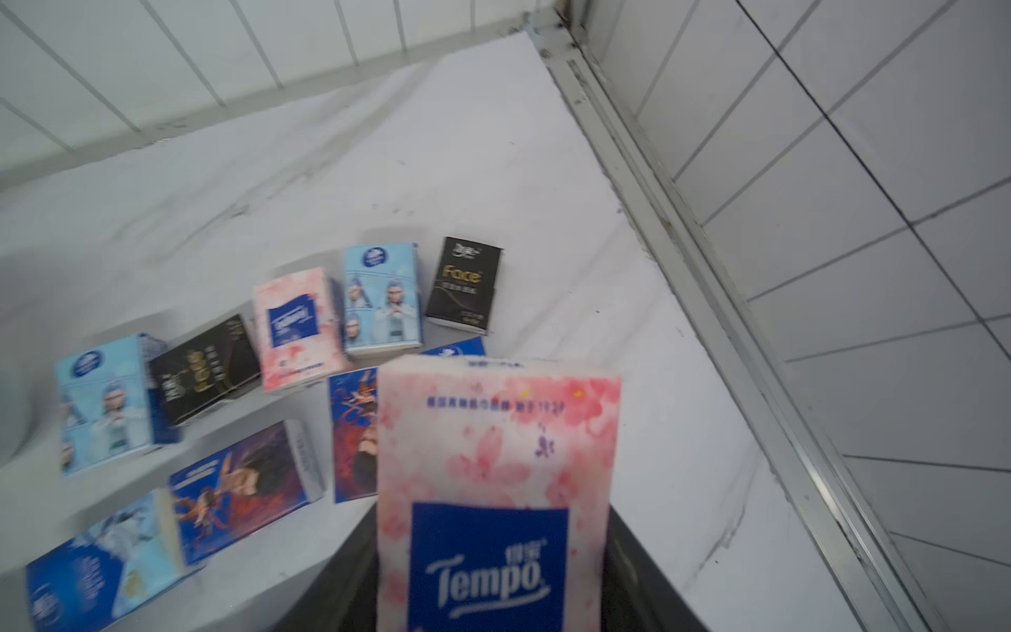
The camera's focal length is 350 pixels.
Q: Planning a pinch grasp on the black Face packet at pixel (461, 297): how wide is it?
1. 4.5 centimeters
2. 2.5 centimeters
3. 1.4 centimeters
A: 1.
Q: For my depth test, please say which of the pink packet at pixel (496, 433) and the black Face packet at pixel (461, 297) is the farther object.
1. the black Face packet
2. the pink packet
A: 1.
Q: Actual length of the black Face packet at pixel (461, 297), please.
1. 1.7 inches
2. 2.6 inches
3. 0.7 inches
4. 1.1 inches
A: 2.
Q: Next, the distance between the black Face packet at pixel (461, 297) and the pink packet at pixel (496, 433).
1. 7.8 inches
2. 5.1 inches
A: 1.
